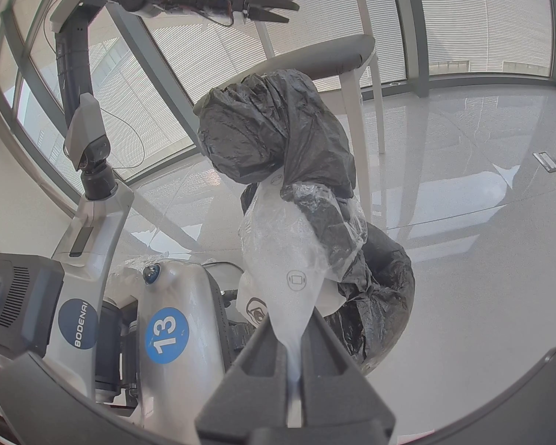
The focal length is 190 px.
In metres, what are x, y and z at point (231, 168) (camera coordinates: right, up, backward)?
(-0.024, 0.027, -0.094)

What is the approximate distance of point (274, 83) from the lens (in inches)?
3.18

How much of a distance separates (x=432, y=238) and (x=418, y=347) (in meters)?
0.276

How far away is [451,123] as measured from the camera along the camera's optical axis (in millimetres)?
577

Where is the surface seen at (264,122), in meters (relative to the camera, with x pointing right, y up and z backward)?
(-0.007, 0.047, -0.083)

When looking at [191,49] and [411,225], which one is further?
[191,49]

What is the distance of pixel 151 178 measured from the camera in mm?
1588

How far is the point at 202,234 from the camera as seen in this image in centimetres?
80.8

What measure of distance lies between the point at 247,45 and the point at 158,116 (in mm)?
811

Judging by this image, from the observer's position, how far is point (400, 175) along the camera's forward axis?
56.6 centimetres

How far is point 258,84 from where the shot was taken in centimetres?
8.2

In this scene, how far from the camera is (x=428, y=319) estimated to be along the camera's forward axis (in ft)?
1.061

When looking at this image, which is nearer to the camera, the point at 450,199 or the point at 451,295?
the point at 451,295

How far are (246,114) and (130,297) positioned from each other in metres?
0.490

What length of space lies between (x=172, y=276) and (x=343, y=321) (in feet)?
1.066

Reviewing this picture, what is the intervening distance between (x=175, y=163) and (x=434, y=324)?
186.9 centimetres

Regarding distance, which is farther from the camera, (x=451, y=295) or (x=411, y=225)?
(x=411, y=225)

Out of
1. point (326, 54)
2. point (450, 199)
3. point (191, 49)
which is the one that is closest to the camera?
point (326, 54)

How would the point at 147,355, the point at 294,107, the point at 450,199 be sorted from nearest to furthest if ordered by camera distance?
the point at 294,107, the point at 147,355, the point at 450,199

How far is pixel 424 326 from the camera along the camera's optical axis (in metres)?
0.321

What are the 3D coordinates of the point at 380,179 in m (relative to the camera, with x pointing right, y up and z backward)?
(0.352, 0.144, -0.592)

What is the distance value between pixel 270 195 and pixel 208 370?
1.028 ft

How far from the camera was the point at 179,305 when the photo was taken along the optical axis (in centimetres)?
32.2
